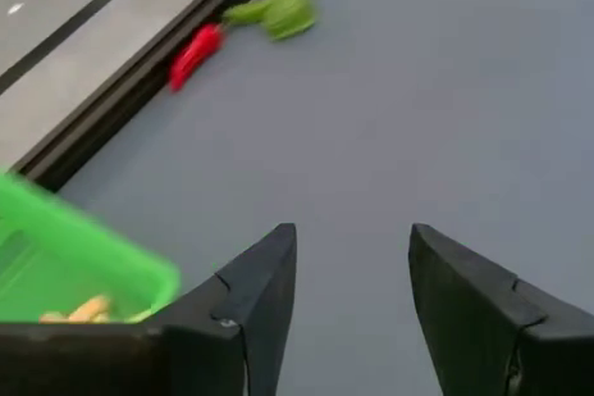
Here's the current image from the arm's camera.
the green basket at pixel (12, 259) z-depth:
8.4 in
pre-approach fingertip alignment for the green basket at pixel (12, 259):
Left 6.7 in and down 2.4 in
